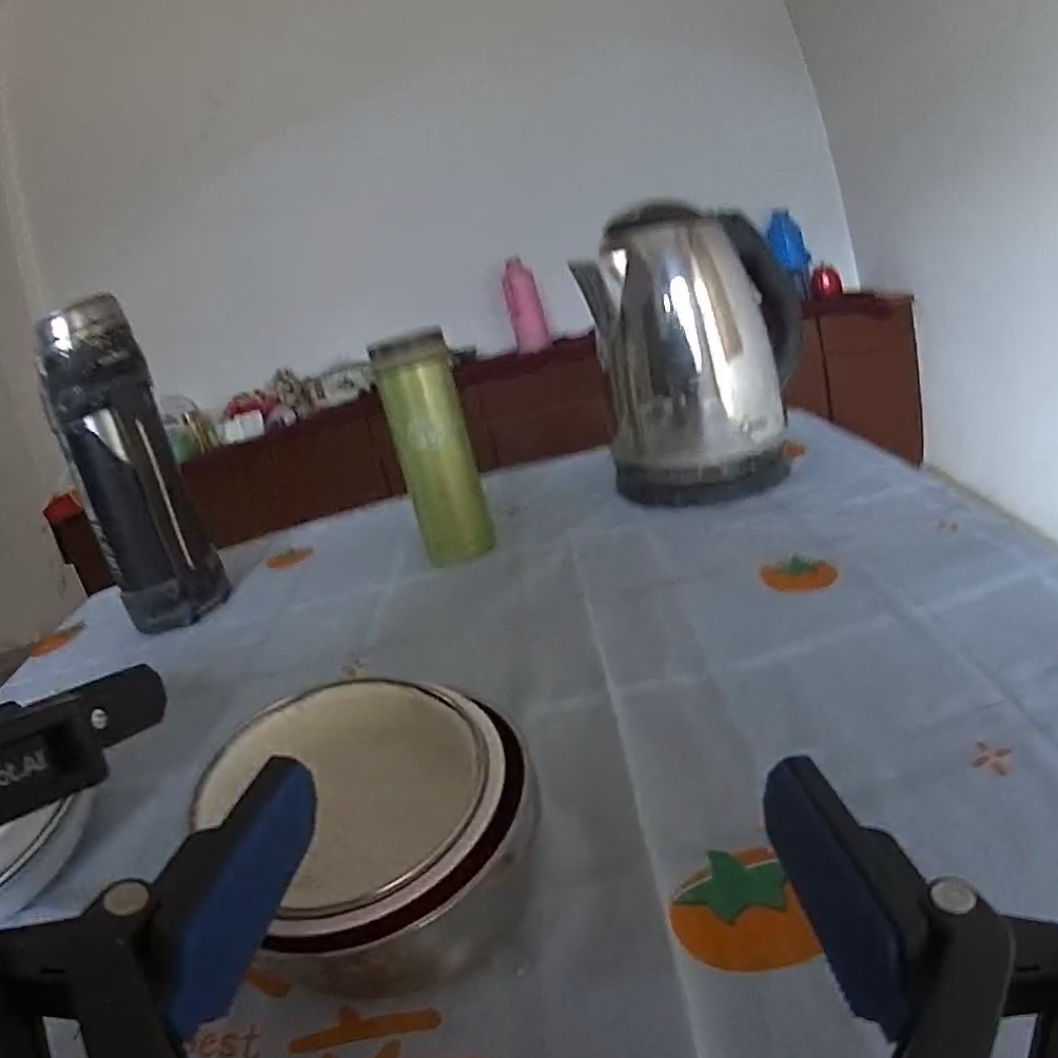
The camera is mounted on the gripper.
Of the green tumbler and the kettle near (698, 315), the more compact one in real life is the green tumbler.
Horizontally in the image, the kettle is, relative to the green tumbler, to the right.
